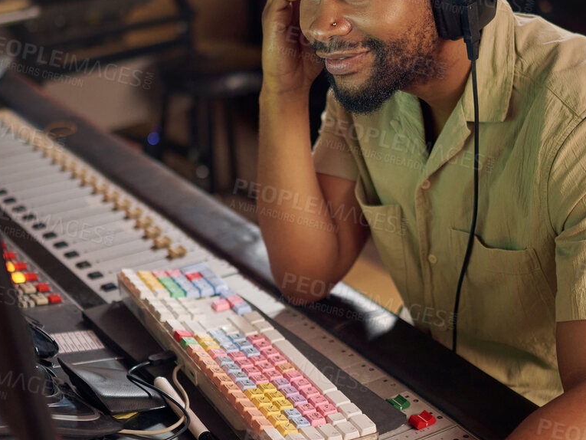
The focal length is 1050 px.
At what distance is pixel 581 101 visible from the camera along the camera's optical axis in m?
1.20

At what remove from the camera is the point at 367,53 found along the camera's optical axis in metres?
1.28

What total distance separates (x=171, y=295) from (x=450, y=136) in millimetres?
406

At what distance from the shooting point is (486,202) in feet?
4.36

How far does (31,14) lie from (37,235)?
1409 mm

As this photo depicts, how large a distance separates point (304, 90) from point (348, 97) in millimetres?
139

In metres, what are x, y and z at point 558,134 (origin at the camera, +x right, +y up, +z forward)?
(0.31, 0.10, 1.20)

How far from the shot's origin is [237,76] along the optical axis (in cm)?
337

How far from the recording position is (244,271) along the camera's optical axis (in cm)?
145

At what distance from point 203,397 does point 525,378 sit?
44cm

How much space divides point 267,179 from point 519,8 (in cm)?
219

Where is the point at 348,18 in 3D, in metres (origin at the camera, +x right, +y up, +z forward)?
(0.07, 0.24, 1.25)

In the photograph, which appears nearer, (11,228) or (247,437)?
(247,437)

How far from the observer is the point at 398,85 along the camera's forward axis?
1333mm

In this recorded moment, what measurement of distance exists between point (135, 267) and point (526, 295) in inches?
20.6

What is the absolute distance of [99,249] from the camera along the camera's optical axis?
1.48 metres

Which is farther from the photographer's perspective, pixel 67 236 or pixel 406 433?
pixel 67 236

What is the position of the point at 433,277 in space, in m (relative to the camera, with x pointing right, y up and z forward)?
(0.19, -0.08, 1.44)

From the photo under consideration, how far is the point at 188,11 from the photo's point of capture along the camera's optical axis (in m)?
3.33

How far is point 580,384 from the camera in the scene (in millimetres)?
1071

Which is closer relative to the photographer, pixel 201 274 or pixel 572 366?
pixel 572 366
